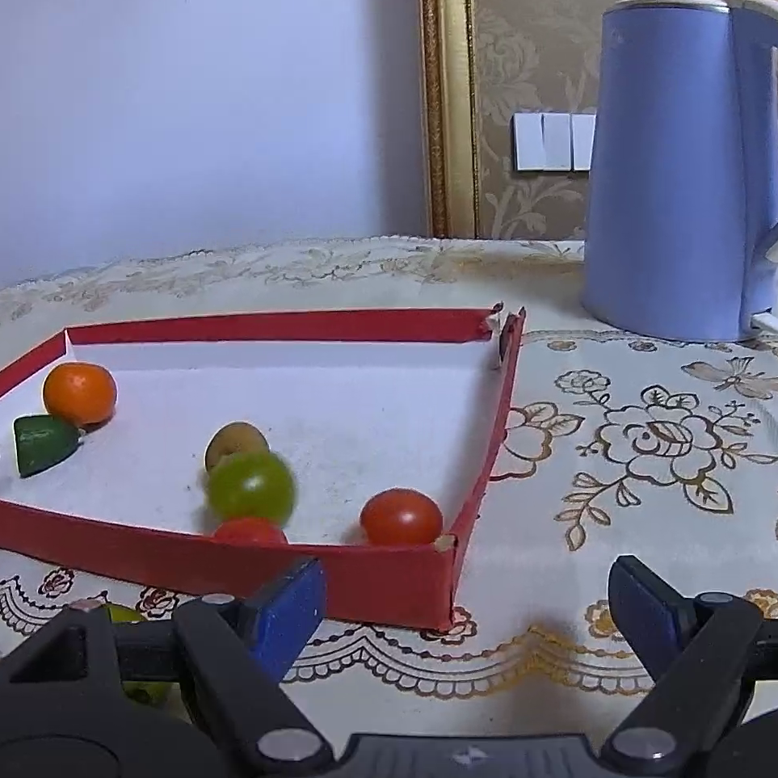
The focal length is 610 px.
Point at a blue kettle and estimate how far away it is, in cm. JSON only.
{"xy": [692, 239], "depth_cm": 34.5}
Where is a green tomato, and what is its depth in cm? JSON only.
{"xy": [248, 483], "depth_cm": 20.3}
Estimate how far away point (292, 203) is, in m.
0.91
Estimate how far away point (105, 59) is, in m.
0.75
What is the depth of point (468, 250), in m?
0.59
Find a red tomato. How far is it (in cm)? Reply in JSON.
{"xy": [396, 516], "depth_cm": 19.1}
